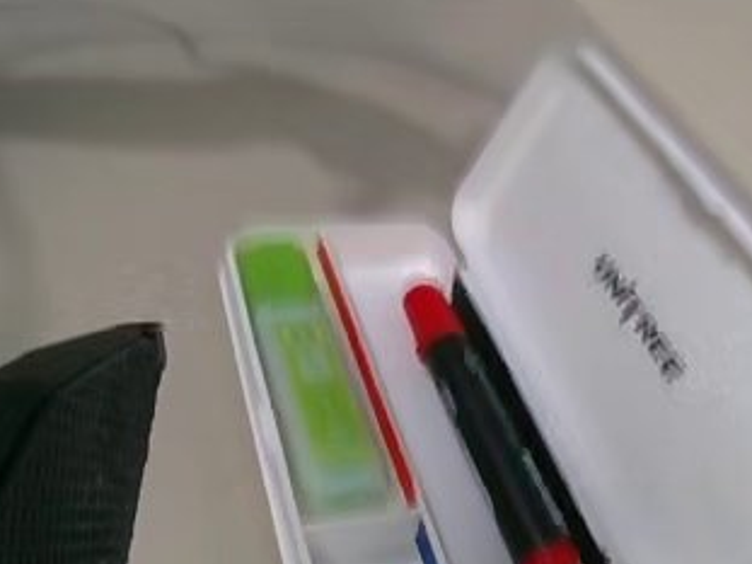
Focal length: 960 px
Query: If we want the red marker at x=530, y=521 and the green marker at x=332, y=449 less likely to touch, which way should the red marker at x=530, y=521 be nudged sideways in the picture, right or left?
Result: Right.
Query: From the camera's spot, on which side of the red marker at x=530, y=521 should I tell someone to look for the green marker at x=332, y=449, left or right?
Result: Left.
